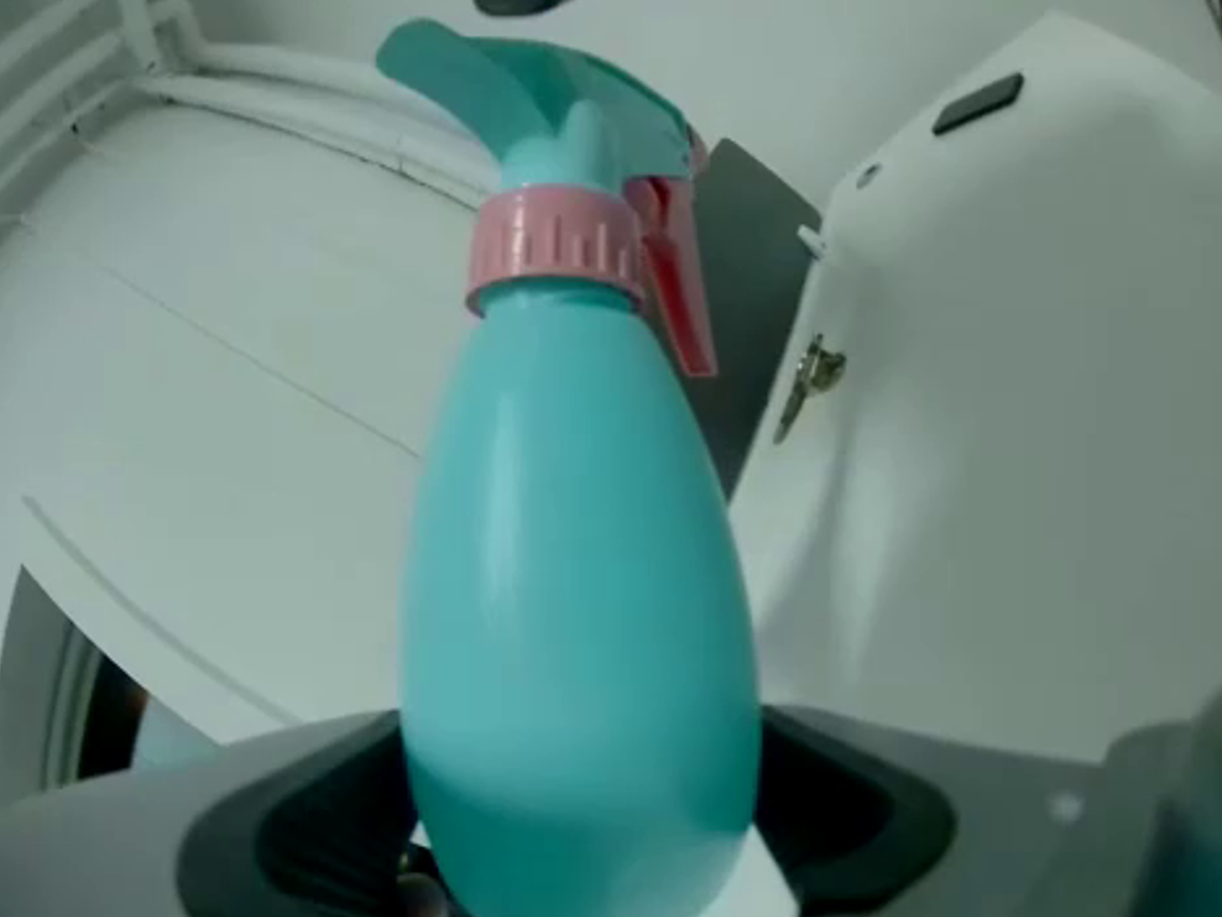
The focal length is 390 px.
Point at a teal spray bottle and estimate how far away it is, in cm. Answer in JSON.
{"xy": [578, 649], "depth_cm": 6.4}
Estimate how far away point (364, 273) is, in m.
0.60
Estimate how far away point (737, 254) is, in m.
0.46
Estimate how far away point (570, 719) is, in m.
0.06
